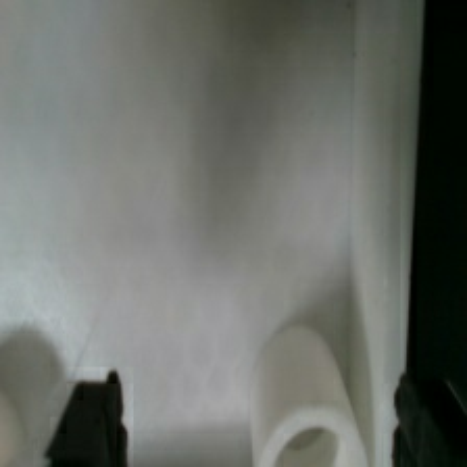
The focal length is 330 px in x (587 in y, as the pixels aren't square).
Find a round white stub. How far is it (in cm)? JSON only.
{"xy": [309, 407], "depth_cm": 9.3}
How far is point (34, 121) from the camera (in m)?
0.101
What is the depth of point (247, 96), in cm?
10.2
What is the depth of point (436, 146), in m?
0.107
